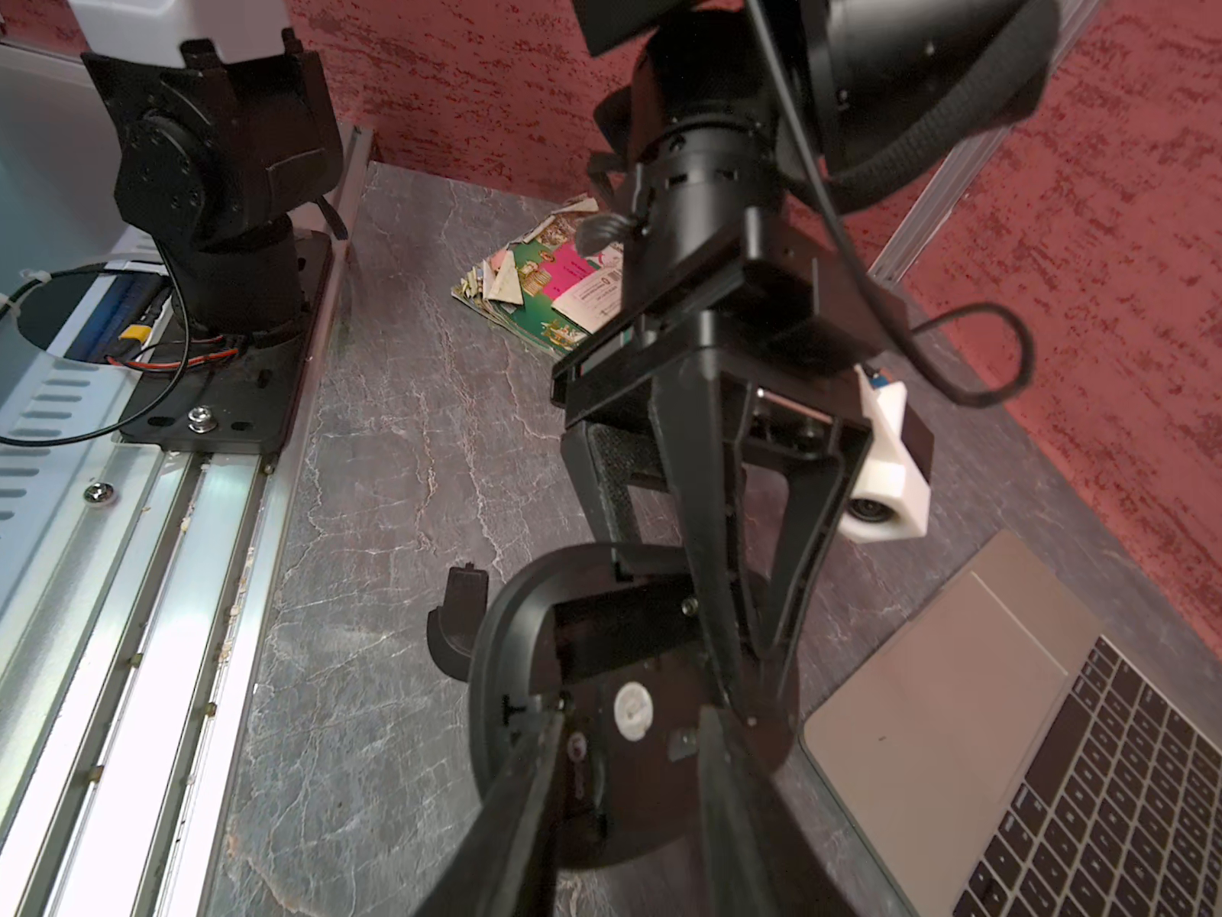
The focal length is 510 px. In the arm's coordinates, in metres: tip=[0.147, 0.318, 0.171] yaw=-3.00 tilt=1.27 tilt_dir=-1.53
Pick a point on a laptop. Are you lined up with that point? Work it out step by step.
Laptop: at (1025, 778)
Where the gripper would land if lowered straight down: (604, 770)
Gap right in the picture ≈ 0.287 m
Gap up in the picture ≈ 0.056 m
Picture right, in the arm's axes = (cos(yaw), sin(yaw)) = (cos(-3.00), sin(-3.00)) = (-0.990, -0.141)
Picture up, in the arm's axes = (-sin(yaw), cos(yaw)) = (0.141, -0.990)
Move = gap right · picture right + gap up · picture up = 0.287 · (-0.990, -0.141) + 0.056 · (0.141, -0.990) = (-0.276, -0.096) m
Goal = tip + move = (0.147, 0.318) + (-0.276, -0.096) = (-0.129, 0.222) m
Length of the move = √((-0.276)² + (-0.096)²) = 0.292 m
Lined up (within 0.02 m)? 0.292 ≥ 0.02, so no
